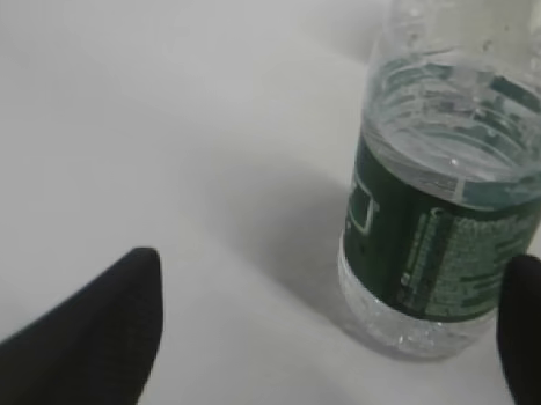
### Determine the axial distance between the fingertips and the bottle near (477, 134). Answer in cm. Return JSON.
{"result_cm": 1.7}

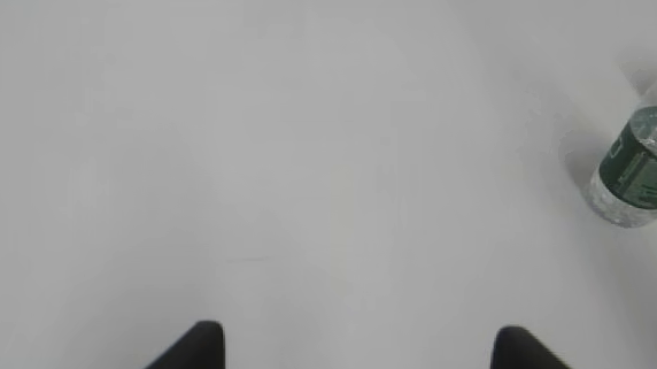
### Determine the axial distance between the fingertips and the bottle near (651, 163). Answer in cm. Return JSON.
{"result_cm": 27.2}

